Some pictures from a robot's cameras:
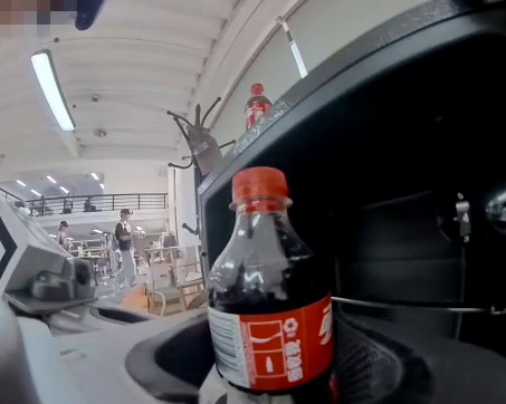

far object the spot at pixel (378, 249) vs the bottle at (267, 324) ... spot at pixel (378, 249)
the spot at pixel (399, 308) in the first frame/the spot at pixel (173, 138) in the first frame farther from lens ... spot at pixel (173, 138) in the first frame
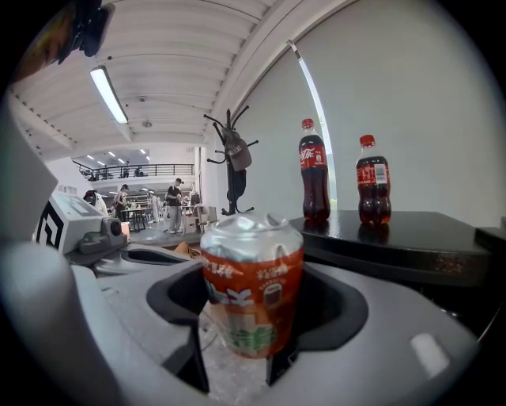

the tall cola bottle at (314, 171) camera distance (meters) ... 0.234
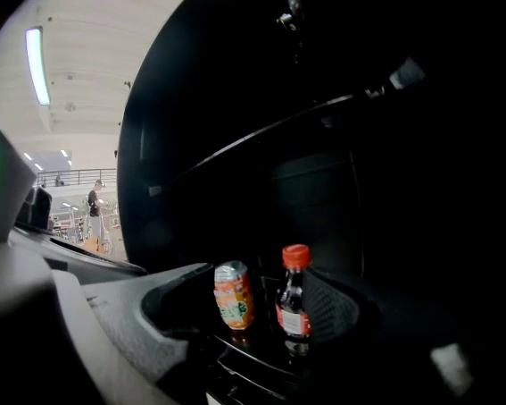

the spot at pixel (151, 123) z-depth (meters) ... 0.199
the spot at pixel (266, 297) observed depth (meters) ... 0.385
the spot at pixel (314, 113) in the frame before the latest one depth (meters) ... 0.647
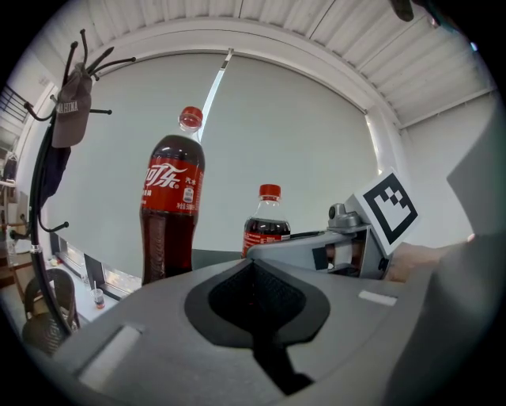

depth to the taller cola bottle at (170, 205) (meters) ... 0.092
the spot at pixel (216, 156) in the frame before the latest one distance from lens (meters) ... 0.137
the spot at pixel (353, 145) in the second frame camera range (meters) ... 0.484
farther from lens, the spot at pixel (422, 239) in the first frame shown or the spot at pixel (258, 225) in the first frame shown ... spot at pixel (422, 239) in the first frame shown
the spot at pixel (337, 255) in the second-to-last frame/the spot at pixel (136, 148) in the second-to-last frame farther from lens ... spot at pixel (337, 255) in the second-to-last frame
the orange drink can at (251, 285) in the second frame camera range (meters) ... 0.052
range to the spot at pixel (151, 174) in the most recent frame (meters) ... 0.088
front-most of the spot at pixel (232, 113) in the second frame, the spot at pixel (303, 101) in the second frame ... spot at pixel (303, 101) in the second frame
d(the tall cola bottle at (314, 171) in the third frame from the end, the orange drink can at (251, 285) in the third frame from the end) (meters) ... 0.247
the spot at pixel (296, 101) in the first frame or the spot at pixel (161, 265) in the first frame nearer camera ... spot at pixel (296, 101) in the first frame
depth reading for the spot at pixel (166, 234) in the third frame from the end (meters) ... 2.869
